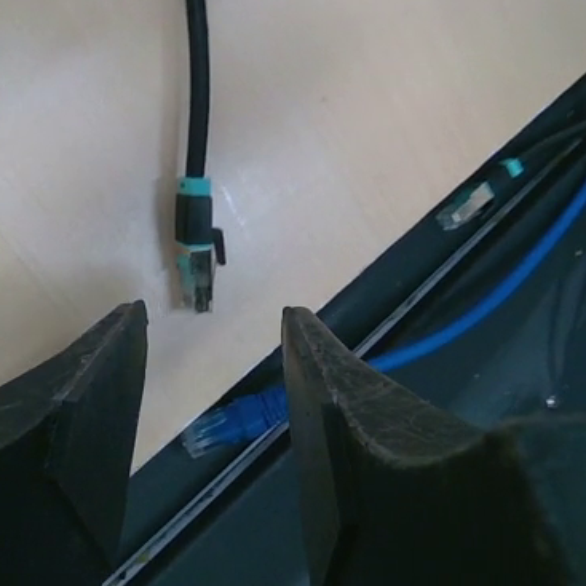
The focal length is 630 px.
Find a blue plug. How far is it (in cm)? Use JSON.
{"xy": [232, 420], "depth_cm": 21.7}
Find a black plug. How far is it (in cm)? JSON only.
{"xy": [195, 249], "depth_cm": 19.6}
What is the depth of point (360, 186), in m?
0.235
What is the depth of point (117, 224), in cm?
19.5
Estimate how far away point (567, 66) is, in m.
0.284
